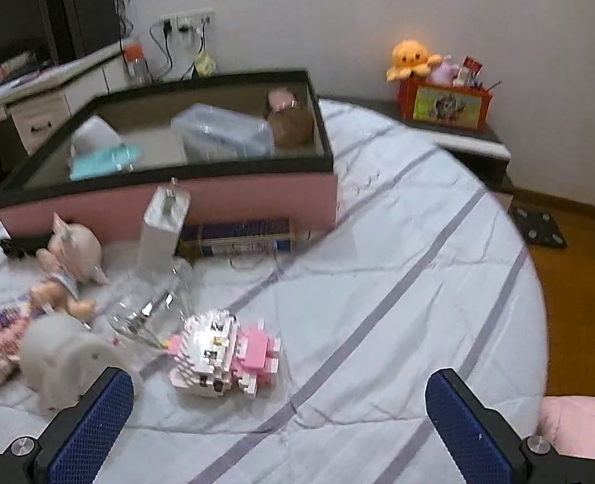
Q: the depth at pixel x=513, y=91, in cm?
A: Close to 120.0 cm.
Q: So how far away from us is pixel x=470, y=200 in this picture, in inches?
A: About 10.9 in from the camera.
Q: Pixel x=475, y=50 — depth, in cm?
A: Somewhere near 113.1 cm.
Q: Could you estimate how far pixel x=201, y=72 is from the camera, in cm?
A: Close to 117.0 cm.
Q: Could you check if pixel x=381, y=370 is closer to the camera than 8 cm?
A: no
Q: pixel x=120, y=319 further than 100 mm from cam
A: yes
